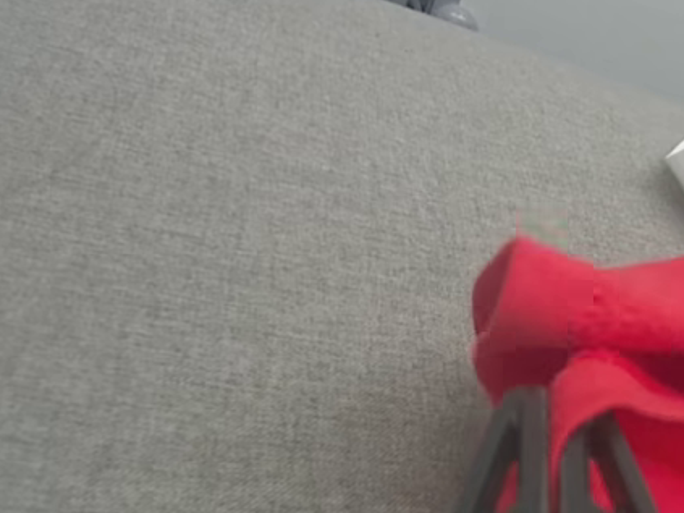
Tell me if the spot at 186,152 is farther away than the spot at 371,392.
Yes.
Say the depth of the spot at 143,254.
About 19.6 centimeters.
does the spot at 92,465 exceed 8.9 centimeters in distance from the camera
Yes.
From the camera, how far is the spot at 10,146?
About 21.1 centimeters.
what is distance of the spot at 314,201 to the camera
About 22.4 centimeters.
